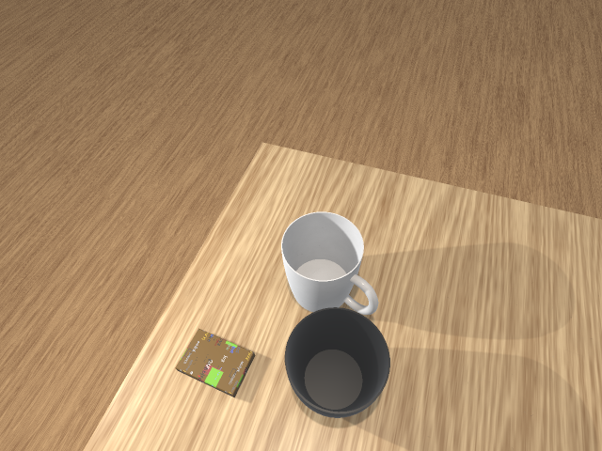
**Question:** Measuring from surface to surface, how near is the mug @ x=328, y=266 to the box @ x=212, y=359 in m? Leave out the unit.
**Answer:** 0.077

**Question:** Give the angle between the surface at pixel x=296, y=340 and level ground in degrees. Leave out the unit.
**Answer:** 84

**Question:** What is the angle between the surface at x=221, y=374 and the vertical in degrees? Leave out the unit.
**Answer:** 90

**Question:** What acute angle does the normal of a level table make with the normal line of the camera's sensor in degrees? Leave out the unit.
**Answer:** 36

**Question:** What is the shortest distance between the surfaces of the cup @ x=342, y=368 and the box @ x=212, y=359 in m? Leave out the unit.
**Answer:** 0.052

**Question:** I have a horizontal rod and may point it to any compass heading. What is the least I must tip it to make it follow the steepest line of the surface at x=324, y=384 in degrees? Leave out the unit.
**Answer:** 0

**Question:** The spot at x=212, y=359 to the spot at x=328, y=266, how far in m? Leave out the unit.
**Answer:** 0.179

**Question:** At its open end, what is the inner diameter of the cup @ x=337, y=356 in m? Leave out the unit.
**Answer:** 0.094

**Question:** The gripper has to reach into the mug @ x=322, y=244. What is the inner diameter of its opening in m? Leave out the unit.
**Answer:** 0.085

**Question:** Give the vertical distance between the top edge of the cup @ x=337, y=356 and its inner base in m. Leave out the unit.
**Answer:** 0.077

